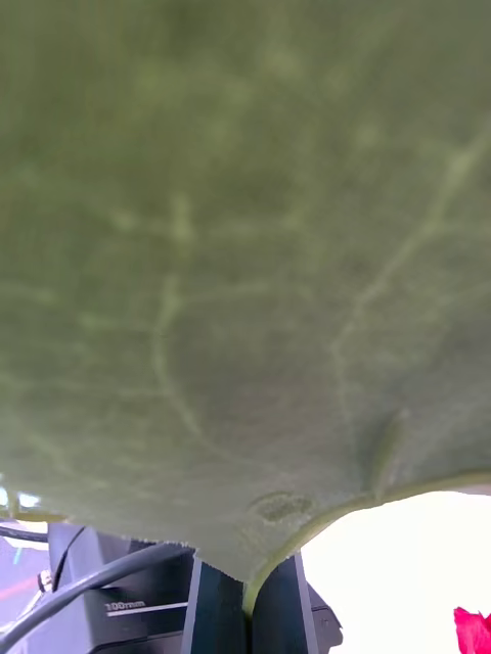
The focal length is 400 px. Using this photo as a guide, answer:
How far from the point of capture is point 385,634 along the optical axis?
33.2 centimetres

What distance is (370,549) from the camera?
1.295 ft

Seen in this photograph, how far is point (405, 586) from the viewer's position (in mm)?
357

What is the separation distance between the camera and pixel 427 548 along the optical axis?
376 mm

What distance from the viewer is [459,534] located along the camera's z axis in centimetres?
37.5

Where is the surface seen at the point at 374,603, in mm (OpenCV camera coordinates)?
(120, 246, 355)

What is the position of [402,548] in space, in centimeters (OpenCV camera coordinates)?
(15.7, 21.3, 38.4)

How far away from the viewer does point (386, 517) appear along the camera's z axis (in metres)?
0.417

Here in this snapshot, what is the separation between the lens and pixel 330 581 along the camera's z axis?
0.383 m

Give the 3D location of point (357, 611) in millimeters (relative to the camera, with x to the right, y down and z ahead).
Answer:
(104, 253, 354)

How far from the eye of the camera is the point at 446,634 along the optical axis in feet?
1.043

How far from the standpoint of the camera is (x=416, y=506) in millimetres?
414
